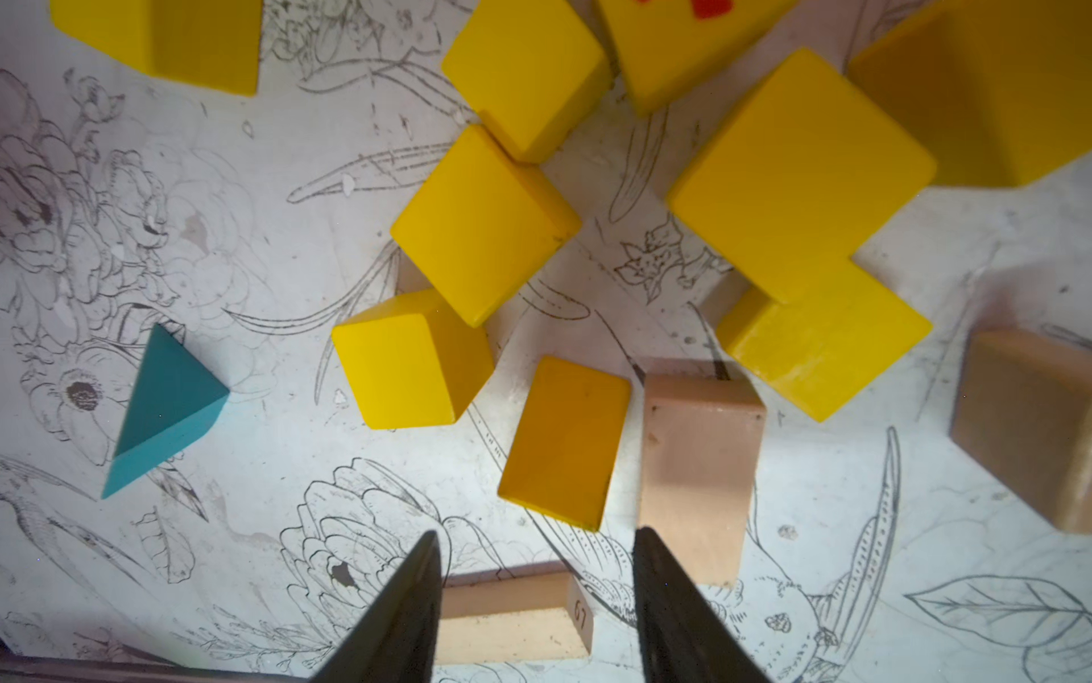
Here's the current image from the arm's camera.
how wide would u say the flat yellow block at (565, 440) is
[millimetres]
That'd be about 29 mm.
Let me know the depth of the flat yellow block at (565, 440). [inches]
Around 4.4 in.
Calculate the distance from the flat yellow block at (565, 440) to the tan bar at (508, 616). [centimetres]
About 8.1 cm apart.
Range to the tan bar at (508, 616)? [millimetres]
I'd estimate 146 mm.
